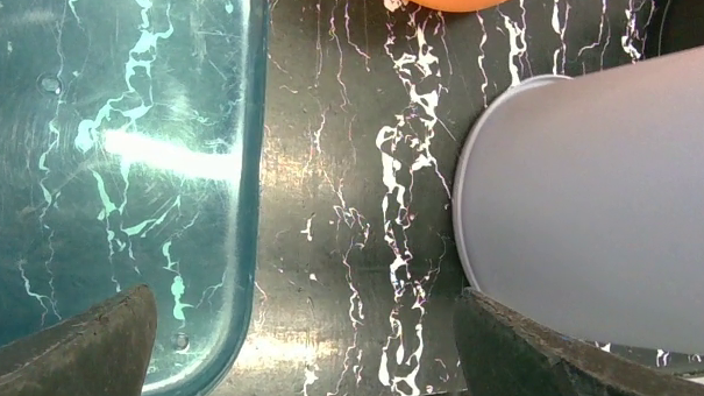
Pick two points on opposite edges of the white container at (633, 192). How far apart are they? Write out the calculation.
Real span ≈ 19.0 cm
Edges: (633, 65), (633, 345)
Span in pixels = 345 − 65 = 280 px
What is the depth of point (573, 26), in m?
0.480
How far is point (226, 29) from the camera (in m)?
0.345
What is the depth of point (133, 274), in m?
0.321
